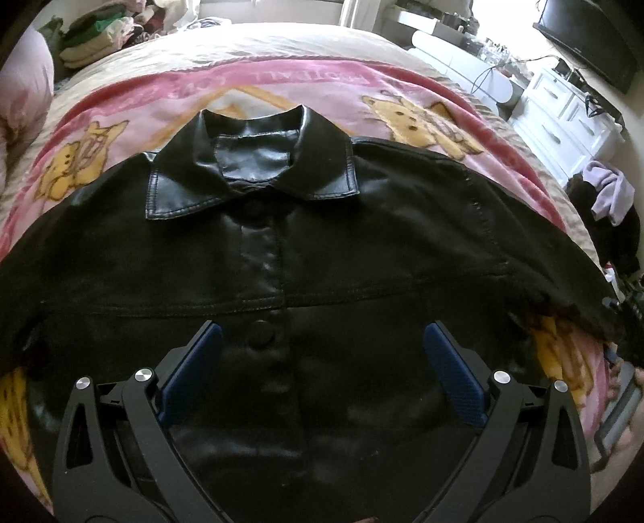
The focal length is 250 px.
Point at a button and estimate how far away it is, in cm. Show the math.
Location: (260, 333)
Opposite edges: (248, 334), (274, 334)
Size in the image = 274 - 248 = 26 px
Physical size ~ 1.6 cm
Distance = focal length * physical size / size in the image = 250 * 1.6 / 26 = 15.4 cm
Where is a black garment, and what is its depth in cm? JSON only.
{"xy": [323, 246], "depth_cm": 18.9}
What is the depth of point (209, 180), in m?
0.186
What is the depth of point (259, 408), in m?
0.124
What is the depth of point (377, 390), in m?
0.141
